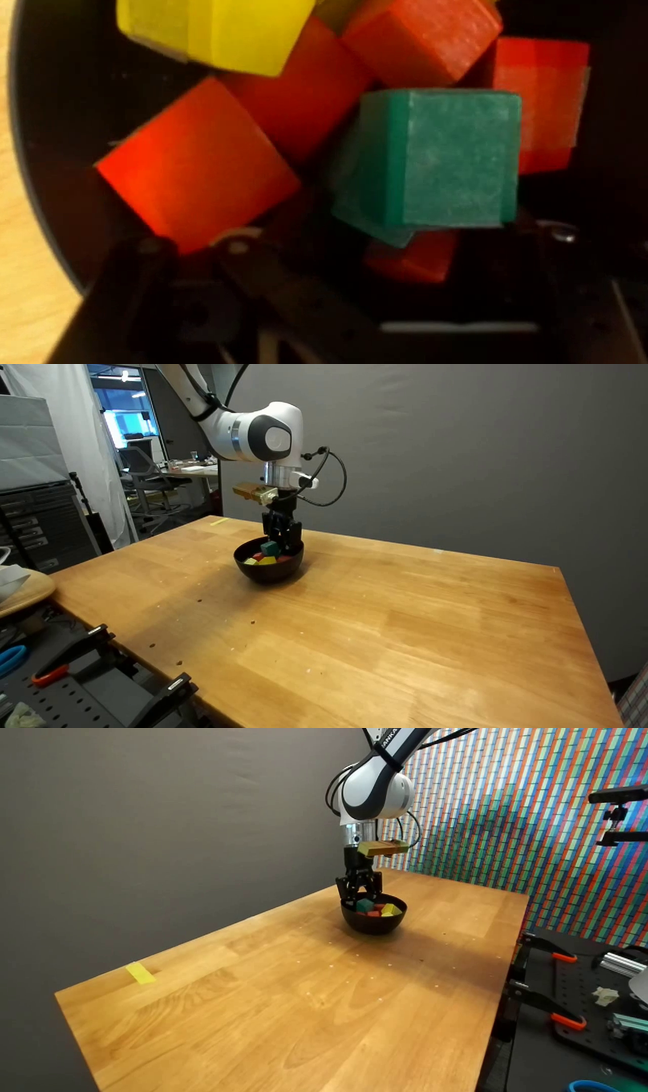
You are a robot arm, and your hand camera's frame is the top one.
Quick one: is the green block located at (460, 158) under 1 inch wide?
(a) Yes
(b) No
b

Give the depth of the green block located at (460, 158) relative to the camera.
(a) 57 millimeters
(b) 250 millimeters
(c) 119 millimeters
c

